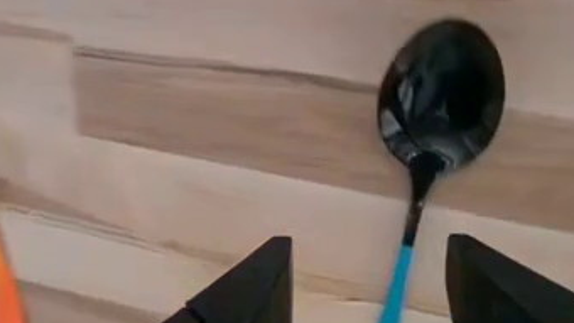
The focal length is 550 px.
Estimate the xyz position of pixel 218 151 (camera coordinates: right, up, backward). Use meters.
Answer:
(-0.028, 0.004, -0.230)

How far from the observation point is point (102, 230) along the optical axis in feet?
0.869

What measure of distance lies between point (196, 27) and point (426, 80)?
89mm

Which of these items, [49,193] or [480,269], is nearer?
[480,269]

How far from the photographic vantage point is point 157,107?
0.229 meters

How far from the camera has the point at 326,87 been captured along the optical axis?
0.207m

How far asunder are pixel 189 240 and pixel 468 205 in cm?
12.5

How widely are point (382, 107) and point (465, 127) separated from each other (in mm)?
31

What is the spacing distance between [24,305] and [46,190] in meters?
0.078

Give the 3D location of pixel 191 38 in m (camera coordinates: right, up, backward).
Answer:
(-0.036, 0.047, -0.213)

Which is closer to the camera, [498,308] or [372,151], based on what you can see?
[498,308]

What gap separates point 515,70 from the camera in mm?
185

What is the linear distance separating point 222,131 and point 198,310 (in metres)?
0.156

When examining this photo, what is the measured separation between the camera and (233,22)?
0.677 ft

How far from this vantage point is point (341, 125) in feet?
0.693

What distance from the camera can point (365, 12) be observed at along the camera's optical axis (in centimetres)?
19.2

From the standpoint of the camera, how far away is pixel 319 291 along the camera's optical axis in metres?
0.246

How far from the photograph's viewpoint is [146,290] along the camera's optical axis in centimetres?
27.3

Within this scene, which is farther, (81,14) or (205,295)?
(81,14)

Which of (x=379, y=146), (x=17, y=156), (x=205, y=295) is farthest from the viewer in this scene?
(x=17, y=156)

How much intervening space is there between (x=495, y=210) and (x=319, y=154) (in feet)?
0.236

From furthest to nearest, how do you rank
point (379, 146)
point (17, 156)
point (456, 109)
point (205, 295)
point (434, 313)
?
point (17, 156)
point (434, 313)
point (379, 146)
point (456, 109)
point (205, 295)

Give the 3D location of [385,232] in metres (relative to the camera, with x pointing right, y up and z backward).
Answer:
(0.041, -0.029, -0.225)
